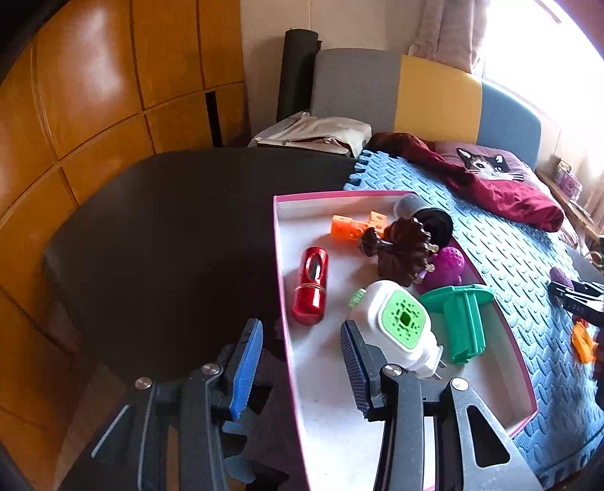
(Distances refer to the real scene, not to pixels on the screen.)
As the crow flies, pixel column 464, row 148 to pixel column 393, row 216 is 73 centimeters.
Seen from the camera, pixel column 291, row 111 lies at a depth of 95 centimeters.
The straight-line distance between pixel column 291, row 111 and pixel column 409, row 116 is 56 centimeters.
